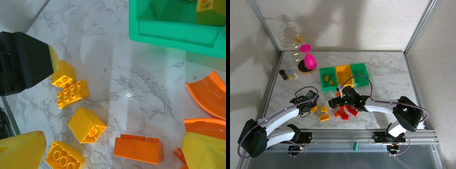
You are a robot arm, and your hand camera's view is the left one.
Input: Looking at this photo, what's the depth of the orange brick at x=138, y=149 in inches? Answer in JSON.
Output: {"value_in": 5.6}
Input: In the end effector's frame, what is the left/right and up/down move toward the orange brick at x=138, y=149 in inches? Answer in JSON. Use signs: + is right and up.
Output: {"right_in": 1.0, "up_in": -1.9}
